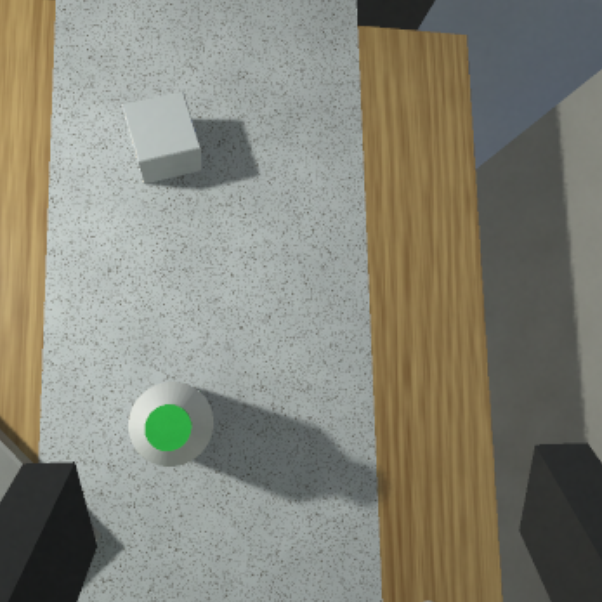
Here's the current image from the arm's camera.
(1) Compute the distance between the fingertips and the bottle. (in centimetres) Tell me briefly.
Solution: Straight-line range from the fingertips to the bottle: 28.2 cm.
(2) Determine the lateral and vertical displacement of the end effector required to align it with the spot at (x=266, y=498) in the gripper frame. (in centimetres) Answer in a sentence.
Solution: You point straight at the spot at (x=266, y=498) after moving 2.4 cm to the left and 30.6 cm down.
(3) Give me the depth of the block. (in centimetres) Answer in a sentence.
Solution: The camera is separated from the block by 49.8 cm.
